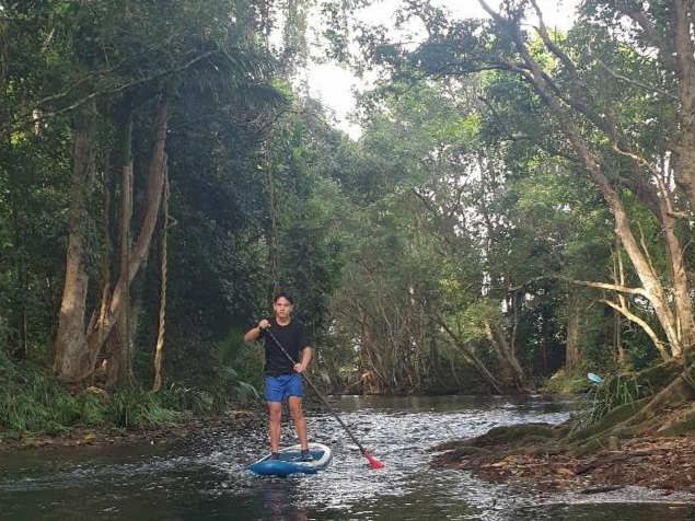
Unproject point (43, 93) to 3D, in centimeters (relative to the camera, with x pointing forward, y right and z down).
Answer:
(1420, -543, -298)

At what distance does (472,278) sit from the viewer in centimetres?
2605

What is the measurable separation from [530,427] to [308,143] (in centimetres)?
3011

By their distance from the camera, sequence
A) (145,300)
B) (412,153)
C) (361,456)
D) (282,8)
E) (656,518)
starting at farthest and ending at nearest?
(412,153) > (282,8) > (145,300) > (361,456) > (656,518)

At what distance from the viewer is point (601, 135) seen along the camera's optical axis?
72.0ft

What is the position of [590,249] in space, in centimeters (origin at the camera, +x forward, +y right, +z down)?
(2875, 879, -42)

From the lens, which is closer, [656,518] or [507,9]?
[656,518]

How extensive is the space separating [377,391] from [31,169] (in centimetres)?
3122

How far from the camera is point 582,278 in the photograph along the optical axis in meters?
28.8

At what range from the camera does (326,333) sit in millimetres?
43750

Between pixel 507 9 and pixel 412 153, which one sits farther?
pixel 412 153

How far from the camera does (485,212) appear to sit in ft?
119

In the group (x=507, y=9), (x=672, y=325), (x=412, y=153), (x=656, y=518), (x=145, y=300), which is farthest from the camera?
(x=412, y=153)

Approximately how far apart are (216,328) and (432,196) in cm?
1958

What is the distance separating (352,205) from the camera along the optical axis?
39.9 meters

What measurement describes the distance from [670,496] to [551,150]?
50.5 feet

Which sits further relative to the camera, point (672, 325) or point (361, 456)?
point (672, 325)

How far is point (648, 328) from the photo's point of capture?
15.2 m

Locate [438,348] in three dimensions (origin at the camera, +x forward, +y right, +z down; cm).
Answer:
(4706, 538, 522)

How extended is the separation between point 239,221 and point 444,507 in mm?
17949

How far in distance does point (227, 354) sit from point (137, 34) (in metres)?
10.8

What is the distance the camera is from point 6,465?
10047mm

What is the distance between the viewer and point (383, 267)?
42094 mm
